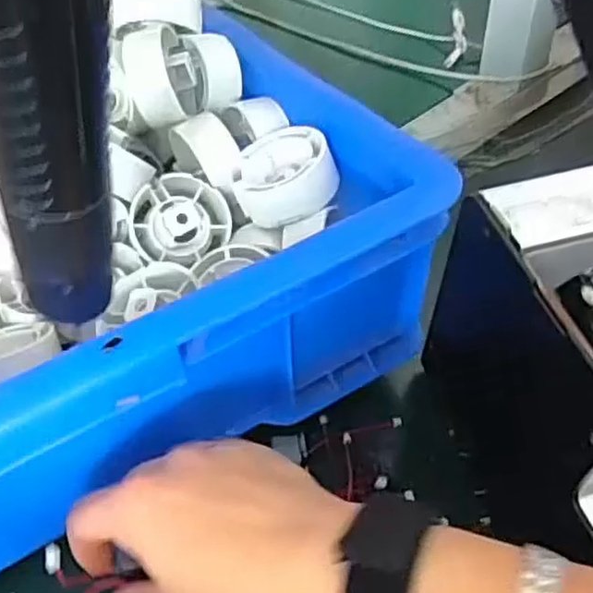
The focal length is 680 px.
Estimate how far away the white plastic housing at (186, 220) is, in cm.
37.6
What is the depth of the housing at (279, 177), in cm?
35.7
